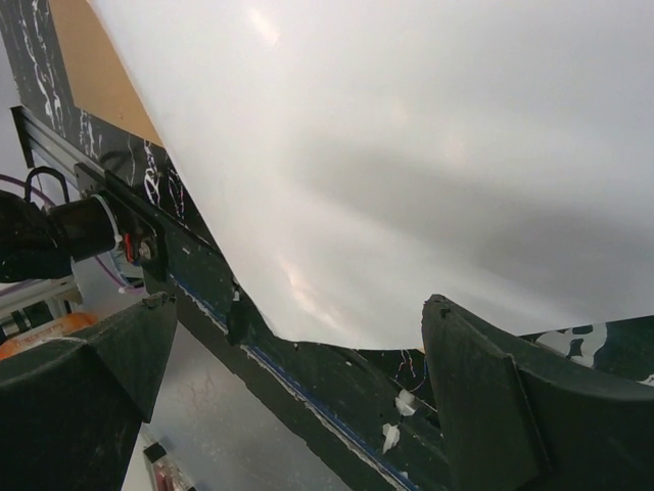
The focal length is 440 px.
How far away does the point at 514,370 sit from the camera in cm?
8.2

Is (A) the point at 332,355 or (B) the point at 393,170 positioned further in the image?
(A) the point at 332,355

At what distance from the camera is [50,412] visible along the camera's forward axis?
0.253ft

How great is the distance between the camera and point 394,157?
0.652 feet

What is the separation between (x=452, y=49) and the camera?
0.171 metres

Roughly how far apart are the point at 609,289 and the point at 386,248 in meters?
0.095

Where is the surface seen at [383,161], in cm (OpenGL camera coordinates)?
(2.6, 3.8, -20.3)

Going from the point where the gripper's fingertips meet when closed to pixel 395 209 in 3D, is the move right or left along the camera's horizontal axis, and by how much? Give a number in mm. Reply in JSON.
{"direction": "right", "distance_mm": 43}

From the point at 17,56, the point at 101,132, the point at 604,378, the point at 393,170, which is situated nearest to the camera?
the point at 604,378

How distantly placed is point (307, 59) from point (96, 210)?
333 millimetres

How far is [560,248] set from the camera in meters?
0.168

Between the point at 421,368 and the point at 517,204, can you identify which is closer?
the point at 517,204

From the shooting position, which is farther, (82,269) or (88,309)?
(88,309)

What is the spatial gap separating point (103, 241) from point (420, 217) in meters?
0.377

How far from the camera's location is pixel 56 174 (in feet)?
1.781

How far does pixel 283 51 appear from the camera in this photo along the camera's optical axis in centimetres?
22.6

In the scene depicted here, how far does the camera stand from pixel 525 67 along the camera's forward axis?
0.155m

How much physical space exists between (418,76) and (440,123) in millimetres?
22

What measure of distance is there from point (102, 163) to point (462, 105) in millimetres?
419

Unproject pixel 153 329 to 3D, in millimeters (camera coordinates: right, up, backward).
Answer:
(-50, -24, -127)

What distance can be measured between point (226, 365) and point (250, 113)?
0.866 feet

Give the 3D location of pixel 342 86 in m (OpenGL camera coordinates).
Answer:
(0.007, 0.073, -0.205)

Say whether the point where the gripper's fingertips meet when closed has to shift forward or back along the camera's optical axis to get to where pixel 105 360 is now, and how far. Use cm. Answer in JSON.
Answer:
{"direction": "back", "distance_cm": 5.1}

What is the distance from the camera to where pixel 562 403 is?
6.5cm

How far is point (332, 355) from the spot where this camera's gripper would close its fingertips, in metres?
0.160

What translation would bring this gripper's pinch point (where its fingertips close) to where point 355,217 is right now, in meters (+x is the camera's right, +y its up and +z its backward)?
(0.025, 0.033, -0.077)

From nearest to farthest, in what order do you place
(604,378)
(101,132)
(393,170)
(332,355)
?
(604,378) → (393,170) → (332,355) → (101,132)
